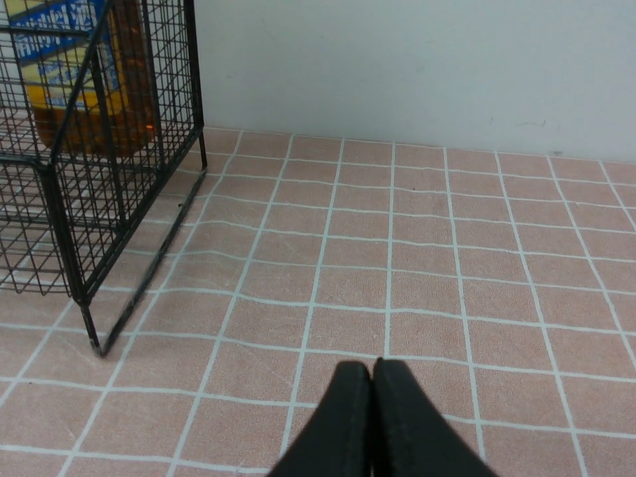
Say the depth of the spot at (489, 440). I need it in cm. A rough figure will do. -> 29
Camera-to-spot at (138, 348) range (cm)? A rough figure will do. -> 34
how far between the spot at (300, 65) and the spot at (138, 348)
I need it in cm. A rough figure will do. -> 32
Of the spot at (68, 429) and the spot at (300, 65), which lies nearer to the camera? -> spot at (68, 429)
